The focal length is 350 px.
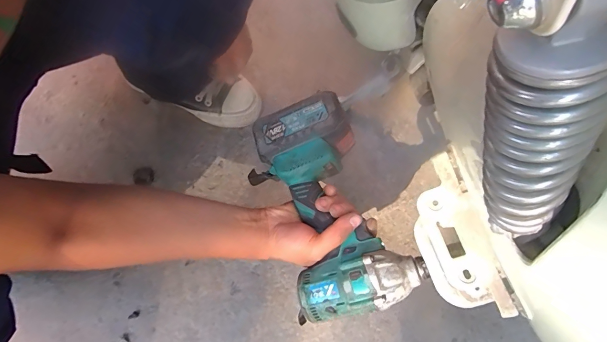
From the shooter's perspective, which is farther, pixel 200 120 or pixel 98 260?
pixel 200 120

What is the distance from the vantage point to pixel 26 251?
0.949ft

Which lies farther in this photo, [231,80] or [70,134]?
[70,134]

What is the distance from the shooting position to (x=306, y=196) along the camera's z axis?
1.364ft

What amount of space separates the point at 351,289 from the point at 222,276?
252mm

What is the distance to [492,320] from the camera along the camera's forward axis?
19.20 inches

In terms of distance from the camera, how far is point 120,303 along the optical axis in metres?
0.517

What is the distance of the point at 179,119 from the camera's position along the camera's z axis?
2.016 ft

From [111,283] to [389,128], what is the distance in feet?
1.629

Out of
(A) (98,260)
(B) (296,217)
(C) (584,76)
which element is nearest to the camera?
(C) (584,76)

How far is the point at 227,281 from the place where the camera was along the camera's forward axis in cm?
53.0

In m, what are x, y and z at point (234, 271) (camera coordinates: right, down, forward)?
(-0.105, 0.152, 0.535)

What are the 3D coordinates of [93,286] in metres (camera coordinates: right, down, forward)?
(-0.311, 0.171, 0.521)

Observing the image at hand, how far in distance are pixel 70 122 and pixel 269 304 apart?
477 millimetres

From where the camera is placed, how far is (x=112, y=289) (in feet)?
1.703

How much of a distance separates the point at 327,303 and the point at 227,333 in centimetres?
21.8

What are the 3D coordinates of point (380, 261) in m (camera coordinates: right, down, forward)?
(0.077, 0.092, 0.355)

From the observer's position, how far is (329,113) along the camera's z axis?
16.21 inches

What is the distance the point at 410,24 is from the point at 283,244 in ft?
0.891

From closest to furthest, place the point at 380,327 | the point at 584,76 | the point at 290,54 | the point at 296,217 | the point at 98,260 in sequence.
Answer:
the point at 584,76, the point at 98,260, the point at 296,217, the point at 380,327, the point at 290,54

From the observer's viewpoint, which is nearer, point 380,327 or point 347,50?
point 380,327

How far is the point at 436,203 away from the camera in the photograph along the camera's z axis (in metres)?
0.334

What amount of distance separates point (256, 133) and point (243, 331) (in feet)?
0.939
